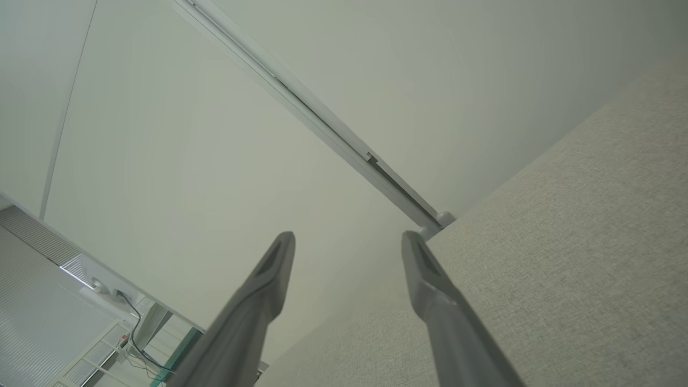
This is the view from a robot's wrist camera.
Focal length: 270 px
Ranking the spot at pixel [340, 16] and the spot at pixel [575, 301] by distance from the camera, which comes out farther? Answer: The spot at pixel [340, 16].
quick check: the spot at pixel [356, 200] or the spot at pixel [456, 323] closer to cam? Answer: The spot at pixel [456, 323].
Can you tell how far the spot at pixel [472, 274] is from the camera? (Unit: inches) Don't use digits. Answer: Twelve inches.
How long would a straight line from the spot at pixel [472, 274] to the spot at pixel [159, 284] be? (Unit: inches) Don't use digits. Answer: Forty-five inches.
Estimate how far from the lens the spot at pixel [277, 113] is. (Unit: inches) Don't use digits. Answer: Twenty-seven inches.
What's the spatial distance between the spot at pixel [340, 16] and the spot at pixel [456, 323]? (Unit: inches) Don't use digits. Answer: Twenty-six inches.
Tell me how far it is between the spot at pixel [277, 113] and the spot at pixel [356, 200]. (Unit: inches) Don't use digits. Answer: Twelve inches.
